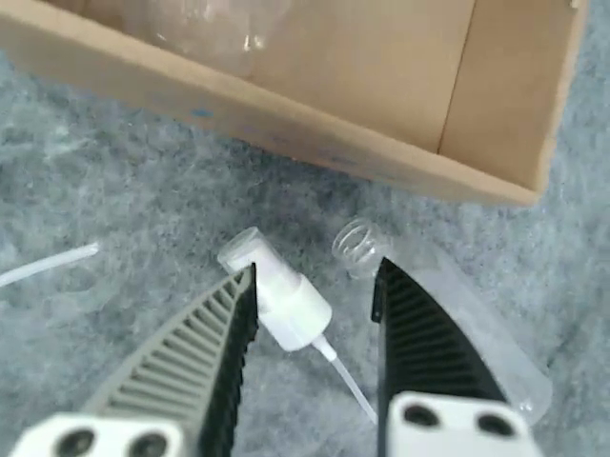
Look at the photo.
How far does point (x=500, y=292) lie from the point of view of this shot? Tell me briefly.
Its depth is about 6.6 inches.
I'd like the distance from the camera to the thin white tube @ (x=48, y=267). Tell me briefly.
About 4.6 inches.
whats closer to the camera point (x=190, y=357) or point (x=101, y=368)
Tell me briefly.
Point (x=190, y=357) is nearer the lens.
